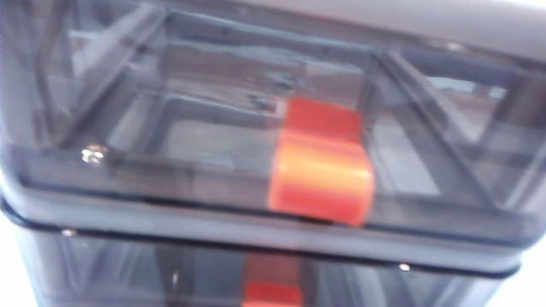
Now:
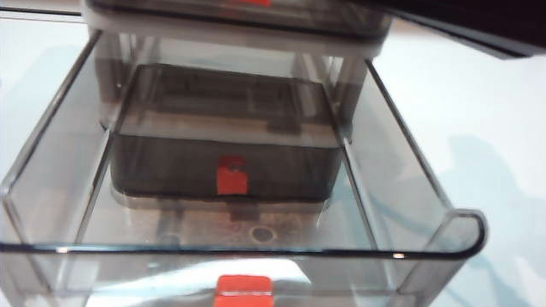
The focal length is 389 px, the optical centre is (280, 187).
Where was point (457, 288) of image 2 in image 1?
out of view
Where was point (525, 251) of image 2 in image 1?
out of view
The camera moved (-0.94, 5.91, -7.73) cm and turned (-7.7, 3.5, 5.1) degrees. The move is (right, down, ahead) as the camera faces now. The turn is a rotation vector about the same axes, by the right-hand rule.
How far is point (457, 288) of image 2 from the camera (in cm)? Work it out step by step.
In image 1: out of view, so can't triangulate
Depth ≈ 21.8 cm
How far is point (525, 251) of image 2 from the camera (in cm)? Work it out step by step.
In image 1: out of view, so can't triangulate
Depth ≈ 25.0 cm
